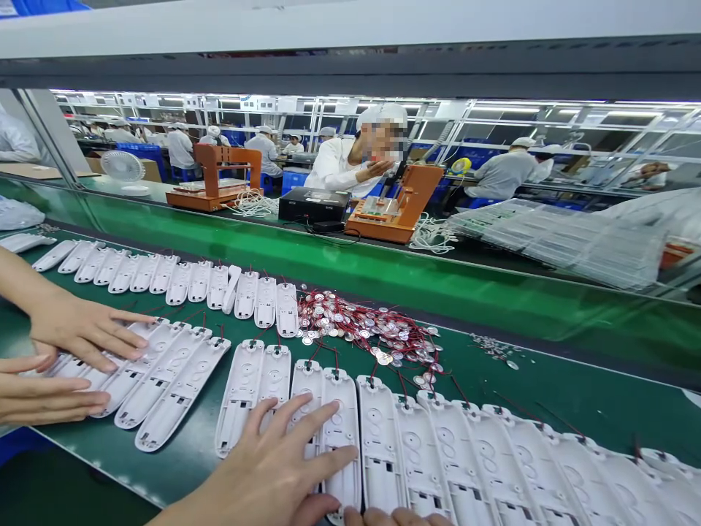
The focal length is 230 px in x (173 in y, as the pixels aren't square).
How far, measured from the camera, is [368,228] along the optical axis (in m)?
0.754

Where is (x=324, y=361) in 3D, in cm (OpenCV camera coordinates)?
(-3.8, 17.8, 31.1)

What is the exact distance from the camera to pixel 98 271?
0.329 meters

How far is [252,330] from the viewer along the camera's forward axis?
323mm

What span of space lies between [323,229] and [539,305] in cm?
68.5

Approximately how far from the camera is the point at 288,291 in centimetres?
40.9

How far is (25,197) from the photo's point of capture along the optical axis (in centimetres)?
120.6

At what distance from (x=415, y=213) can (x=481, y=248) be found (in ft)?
0.841

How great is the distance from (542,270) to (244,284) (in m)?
0.826

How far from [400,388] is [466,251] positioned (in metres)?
0.643

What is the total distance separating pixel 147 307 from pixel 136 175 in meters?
0.919

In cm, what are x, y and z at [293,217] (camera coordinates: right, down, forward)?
(-21.8, -22.6, 82.2)

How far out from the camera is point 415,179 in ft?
2.285

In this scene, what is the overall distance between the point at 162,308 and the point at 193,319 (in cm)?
6.9

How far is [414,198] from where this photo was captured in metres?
0.723

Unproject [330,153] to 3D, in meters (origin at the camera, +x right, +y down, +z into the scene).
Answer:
(-0.102, -0.696, 1.084)

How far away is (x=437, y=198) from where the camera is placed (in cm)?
431.3

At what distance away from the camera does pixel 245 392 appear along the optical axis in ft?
0.795
